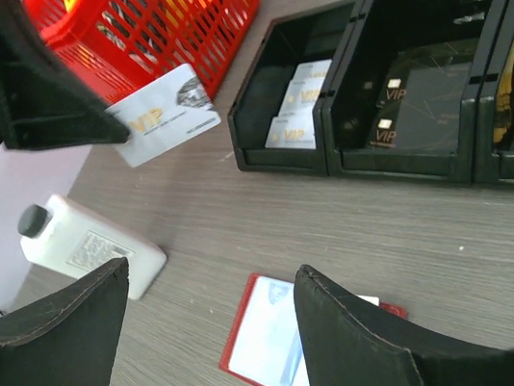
<question>If this photo were rotated 180 degrees, would the black tray seen at (403, 29) end up right of centre?</question>
<answer>no</answer>
<question>Approaching the white bottle seen at (67, 239) to sweep it over to the pale credit card seen at (170, 111): come at it from the right or left, in camera terms?</question>
<answer>left</answer>
<question>After mirroring the image left-to-right, would the white bottle seen at (67, 239) sit to the right or left of the pale credit card seen at (170, 111)?</question>
<answer>right</answer>
